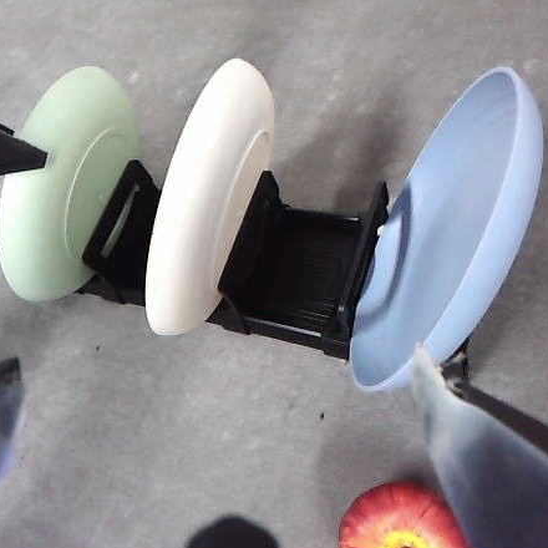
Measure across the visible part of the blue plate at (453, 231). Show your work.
True size ≈ 16.7 cm
Edge pixels: (375, 388), (526, 86)
Size in pixels = √((526 − 375)² + (388 − 86)²) = 338 px
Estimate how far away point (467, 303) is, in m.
0.245
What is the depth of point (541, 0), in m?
0.505
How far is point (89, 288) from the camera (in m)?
0.533
